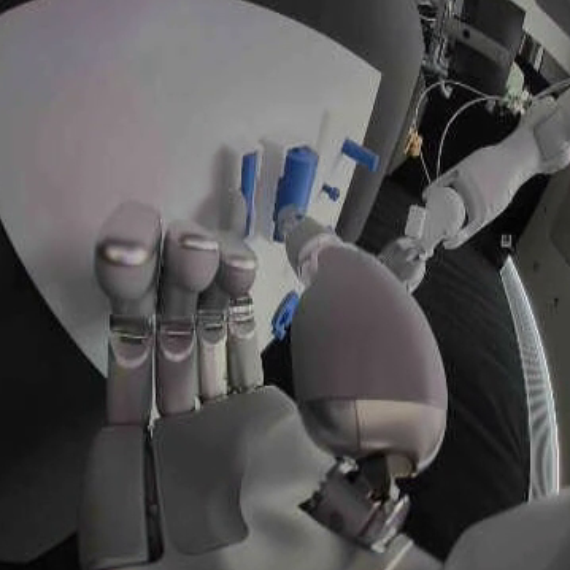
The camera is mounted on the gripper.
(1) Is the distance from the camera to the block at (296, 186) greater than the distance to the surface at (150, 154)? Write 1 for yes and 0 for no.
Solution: 1
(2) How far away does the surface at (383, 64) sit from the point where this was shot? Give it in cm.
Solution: 22.6 cm
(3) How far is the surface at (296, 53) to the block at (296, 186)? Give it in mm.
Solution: 77 mm
